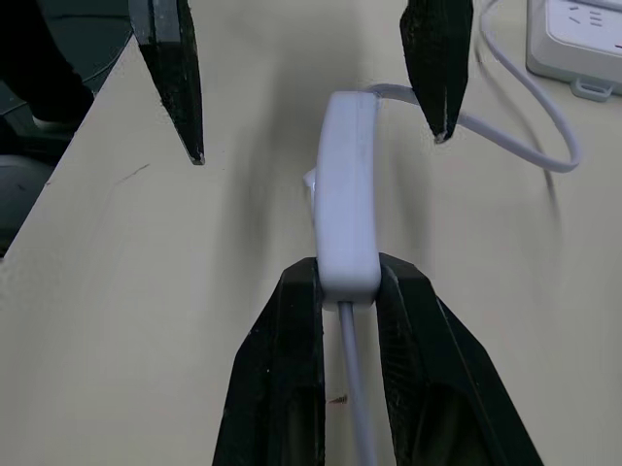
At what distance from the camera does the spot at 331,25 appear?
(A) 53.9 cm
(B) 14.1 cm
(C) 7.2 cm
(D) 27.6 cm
(D) 27.6 cm
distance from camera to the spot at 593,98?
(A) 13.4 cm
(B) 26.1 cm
(B) 26.1 cm
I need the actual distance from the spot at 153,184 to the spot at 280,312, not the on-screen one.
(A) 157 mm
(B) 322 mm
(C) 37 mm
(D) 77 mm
(A) 157 mm
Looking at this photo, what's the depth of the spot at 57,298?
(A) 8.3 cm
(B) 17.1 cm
(B) 17.1 cm
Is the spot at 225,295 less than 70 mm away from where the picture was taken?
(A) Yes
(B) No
(B) No
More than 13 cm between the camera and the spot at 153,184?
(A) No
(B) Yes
(B) Yes
